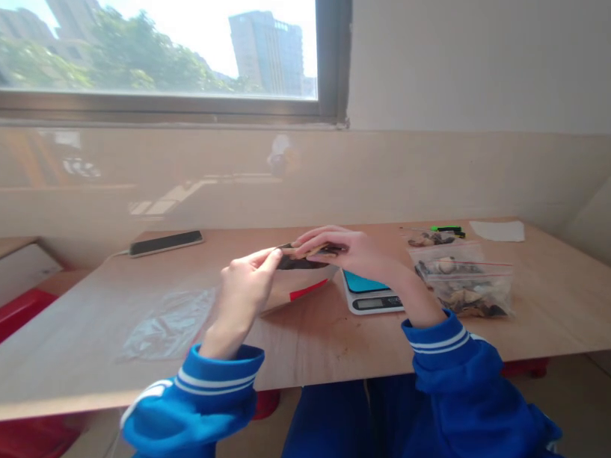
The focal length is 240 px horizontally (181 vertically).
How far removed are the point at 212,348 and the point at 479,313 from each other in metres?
0.442

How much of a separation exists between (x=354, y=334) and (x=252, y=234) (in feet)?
1.513

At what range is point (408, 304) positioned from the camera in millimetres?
256

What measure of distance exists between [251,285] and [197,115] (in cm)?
95.9

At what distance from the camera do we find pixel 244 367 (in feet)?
0.781

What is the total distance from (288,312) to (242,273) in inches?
9.76

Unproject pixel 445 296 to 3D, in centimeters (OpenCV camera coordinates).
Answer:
(27.1, 17.4, 42.9)

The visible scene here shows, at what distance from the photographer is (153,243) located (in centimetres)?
72.4

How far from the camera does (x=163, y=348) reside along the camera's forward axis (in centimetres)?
43.0

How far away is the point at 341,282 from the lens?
1.700 ft

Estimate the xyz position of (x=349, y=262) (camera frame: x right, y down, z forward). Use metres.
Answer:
(0.053, 0.053, 0.276)

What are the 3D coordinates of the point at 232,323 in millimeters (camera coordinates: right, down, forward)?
(-66, 118, 247)

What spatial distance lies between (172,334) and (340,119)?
0.670 metres

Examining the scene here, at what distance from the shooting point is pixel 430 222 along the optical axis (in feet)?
2.576

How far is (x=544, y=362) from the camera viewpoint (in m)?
0.728

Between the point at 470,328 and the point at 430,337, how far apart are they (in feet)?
0.839

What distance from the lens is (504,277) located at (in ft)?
1.419

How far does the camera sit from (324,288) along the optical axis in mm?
512
